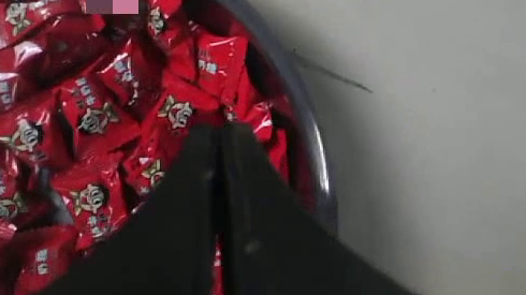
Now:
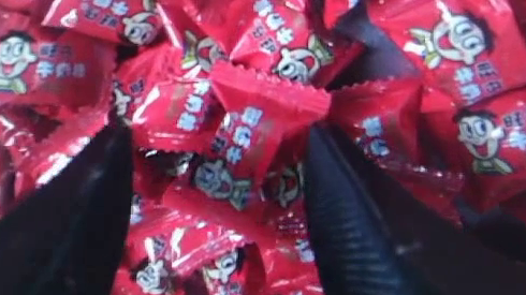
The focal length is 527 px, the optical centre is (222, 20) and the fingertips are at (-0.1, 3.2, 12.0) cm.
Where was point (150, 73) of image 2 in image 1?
out of view
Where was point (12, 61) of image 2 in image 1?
out of view
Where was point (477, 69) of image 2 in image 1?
[98, 217]
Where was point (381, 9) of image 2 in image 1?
[56, 178]
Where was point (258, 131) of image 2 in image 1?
out of view
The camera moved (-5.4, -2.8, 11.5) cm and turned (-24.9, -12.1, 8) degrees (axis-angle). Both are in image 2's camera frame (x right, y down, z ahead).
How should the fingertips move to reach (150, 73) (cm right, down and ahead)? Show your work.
In image 1: out of view, so can't triangulate
Depth ≈ 14.4 cm
Right of the camera = (x − centre x) × depth / focal length = (150 − 222) × 14.4 / 527 = -2.0 cm
Down from the camera = (y − centre y) × depth / focal length = (73 − 20) × 14.4 / 527 = 1.4 cm
Offset = (right, down, depth) − fingertips = (-2.0, 1.4, 14.4) − (-0.1, 3.2, 12.0) = (-1.9, -1.8, 2.4) cm
Between the fingers? no
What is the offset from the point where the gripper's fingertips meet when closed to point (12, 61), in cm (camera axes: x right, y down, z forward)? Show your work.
In image 1: out of view, so can't triangulate
Depth ≈ 13.5 cm
Right of the camera = (x − centre x) × depth / focal length = (12 − 222) × 13.5 / 527 = -5.4 cm
Down from the camera = (y − centre y) × depth / focal length = (61 − 20) × 13.5 / 527 = 1.1 cm
Offset = (right, down, depth) − fingertips = (-5.4, 1.1, 13.5) − (-0.1, 3.2, 12.0) = (-5.3, -2.1, 1.5) cm
Between the fingers? no
